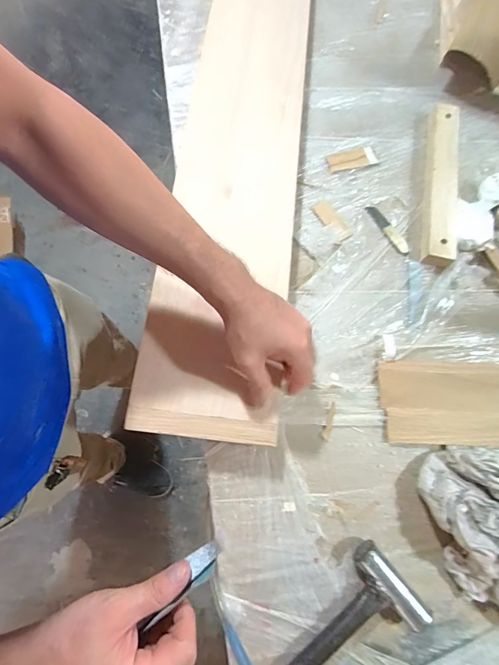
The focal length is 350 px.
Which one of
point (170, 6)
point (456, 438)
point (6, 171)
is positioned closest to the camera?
point (456, 438)

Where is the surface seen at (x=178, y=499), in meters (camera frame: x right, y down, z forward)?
(-0.230, 0.535, 1.136)

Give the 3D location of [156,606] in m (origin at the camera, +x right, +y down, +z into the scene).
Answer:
(-0.078, 0.229, 0.296)

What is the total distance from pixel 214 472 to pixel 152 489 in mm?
800

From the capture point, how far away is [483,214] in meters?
0.53

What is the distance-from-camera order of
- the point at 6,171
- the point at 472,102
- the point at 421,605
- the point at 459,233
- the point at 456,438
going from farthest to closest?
the point at 6,171, the point at 472,102, the point at 459,233, the point at 456,438, the point at 421,605

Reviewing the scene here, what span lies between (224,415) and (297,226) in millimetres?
301

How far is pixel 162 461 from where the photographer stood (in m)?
1.16

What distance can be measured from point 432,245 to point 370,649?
499 mm

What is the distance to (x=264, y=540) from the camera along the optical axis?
414 millimetres

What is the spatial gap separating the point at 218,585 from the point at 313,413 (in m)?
0.22

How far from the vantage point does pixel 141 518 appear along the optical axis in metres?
1.12

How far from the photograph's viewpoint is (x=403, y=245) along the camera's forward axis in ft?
1.76

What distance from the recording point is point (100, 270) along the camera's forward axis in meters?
1.35

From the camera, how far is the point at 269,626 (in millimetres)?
392

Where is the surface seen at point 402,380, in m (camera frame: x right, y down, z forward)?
(0.198, 0.063, 0.471)

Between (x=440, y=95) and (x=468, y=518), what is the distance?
0.65 meters

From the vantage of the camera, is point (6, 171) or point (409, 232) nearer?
point (409, 232)

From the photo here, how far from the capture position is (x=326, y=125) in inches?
23.03

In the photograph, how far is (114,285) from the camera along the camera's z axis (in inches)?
52.99

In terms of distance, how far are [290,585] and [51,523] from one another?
1.00 metres

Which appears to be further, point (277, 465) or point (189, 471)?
point (189, 471)

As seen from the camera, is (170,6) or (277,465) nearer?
(277,465)
